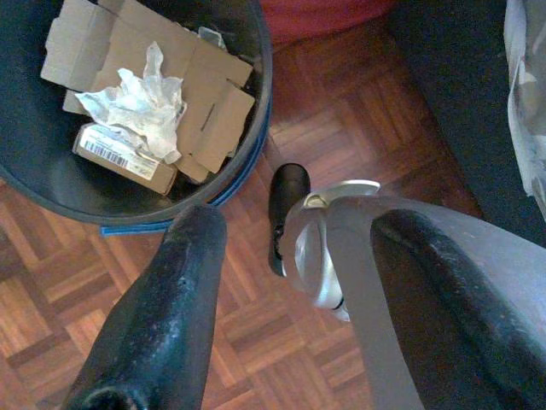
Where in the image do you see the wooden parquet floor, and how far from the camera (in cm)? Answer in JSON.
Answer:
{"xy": [103, 291], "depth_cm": 63.1}

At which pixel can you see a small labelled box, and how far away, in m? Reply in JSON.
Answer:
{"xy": [124, 157], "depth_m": 0.442}

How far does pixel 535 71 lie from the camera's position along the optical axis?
0.36 m

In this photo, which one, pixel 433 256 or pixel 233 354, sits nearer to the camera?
pixel 433 256

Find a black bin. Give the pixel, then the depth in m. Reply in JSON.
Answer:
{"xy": [260, 95], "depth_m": 0.350}

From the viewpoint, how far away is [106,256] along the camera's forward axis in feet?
2.06

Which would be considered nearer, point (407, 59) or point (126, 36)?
point (126, 36)

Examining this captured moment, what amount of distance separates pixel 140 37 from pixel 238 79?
0.14m

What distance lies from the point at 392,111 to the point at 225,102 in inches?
13.59

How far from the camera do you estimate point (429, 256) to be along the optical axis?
73 millimetres

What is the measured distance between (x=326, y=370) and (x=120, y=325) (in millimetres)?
677

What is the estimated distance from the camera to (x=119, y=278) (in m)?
0.63

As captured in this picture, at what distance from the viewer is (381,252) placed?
3.85 inches

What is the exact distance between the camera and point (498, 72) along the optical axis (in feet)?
1.33

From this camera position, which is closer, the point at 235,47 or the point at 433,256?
the point at 433,256

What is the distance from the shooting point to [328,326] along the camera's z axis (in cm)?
64.6

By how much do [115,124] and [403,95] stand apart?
48.3 centimetres

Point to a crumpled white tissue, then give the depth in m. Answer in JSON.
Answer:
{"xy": [129, 97], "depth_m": 0.443}

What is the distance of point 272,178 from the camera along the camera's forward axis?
620 millimetres

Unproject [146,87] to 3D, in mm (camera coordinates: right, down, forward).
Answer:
(-164, -152, 449)

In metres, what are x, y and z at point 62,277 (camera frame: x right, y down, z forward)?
(-0.382, 0.135, 0.628)
